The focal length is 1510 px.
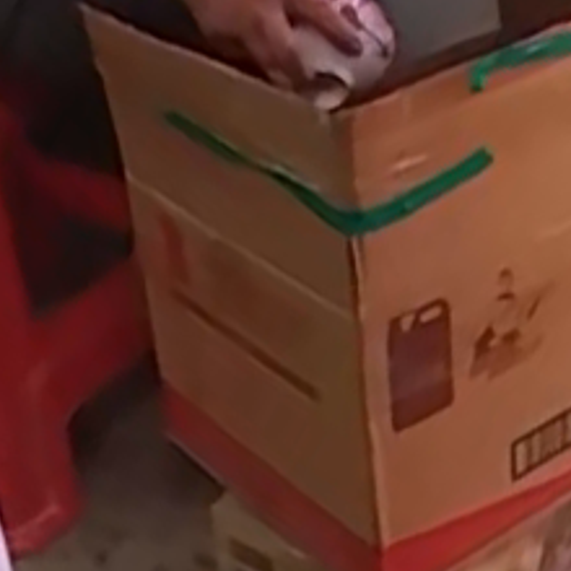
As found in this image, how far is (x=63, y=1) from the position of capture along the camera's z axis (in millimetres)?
1199

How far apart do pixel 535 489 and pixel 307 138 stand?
1.346ft

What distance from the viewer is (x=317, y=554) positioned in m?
1.239

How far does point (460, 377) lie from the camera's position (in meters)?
1.105

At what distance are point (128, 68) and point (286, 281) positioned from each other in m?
0.209

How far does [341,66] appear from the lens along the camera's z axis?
1.143 metres

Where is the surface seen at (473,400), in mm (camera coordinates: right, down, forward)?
(140, 86, 1123)

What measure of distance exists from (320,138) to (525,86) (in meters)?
0.162

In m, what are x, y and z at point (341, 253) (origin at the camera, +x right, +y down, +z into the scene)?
(0.038, -0.022, 1.020)

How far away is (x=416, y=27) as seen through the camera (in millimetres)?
1495

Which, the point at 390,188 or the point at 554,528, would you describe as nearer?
the point at 390,188

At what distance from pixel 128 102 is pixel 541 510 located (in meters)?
0.479

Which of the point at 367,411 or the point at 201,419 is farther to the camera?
the point at 201,419

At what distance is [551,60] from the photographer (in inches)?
41.27

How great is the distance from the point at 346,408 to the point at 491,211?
17.8 cm

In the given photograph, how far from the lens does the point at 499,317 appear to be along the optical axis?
1.109 meters

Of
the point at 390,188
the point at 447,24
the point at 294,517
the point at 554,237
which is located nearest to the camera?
the point at 390,188

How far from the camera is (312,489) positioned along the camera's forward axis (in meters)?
1.190

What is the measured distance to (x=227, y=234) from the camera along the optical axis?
114.4 centimetres

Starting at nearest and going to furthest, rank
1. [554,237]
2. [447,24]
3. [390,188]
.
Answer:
[390,188]
[554,237]
[447,24]

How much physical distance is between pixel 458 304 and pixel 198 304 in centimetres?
24.8

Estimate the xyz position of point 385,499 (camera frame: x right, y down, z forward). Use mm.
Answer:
(75, 159, 1132)

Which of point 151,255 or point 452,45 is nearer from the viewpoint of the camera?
point 151,255
